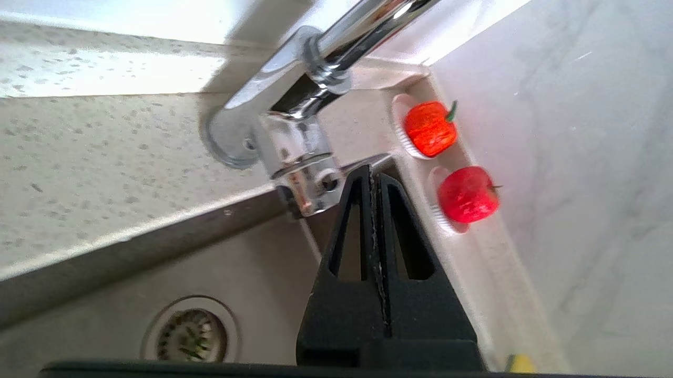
depth at the spot at (616,347) (centimeters):
49
depth to the spot at (313,177) (centimeters):
23
the spot at (644,200) or the spot at (157,186) in front:
spot at (157,186)
the spot at (111,106) depth estimate (centimeters):
22
the spot at (535,77) depth (centimeters):
47
camera depth of the spot at (228,126) (centimeters):
25
